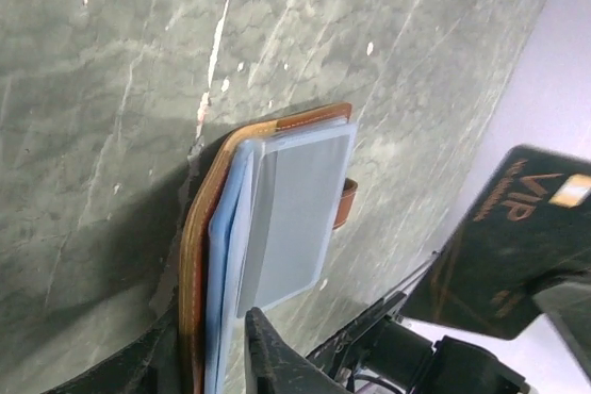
Operator: How much distance separates the camera from the black VIP credit card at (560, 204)?
(1) 7.5 centimetres
(2) 3.7 centimetres
(3) 15.3 centimetres
(4) 31.3 centimetres
Robot: 3
Operator: Relative to the gripper, how far over to the left or right is the black VIP credit card?
(1) right by 11.6 centimetres
(2) left by 11.6 centimetres
Robot: 1
